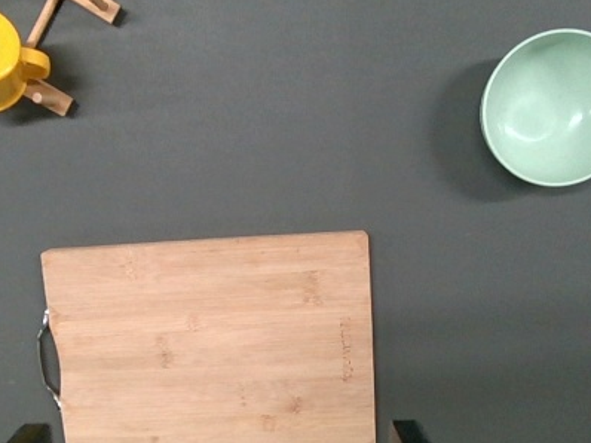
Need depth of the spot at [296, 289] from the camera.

57.4cm

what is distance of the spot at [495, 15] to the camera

56.0cm

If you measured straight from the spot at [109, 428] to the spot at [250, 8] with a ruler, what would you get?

45.3cm

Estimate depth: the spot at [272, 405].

58.9cm

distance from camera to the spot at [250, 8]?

55.6cm

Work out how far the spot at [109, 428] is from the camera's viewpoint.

59.2cm

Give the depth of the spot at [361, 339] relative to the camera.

58.1cm

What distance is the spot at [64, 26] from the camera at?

55.5cm

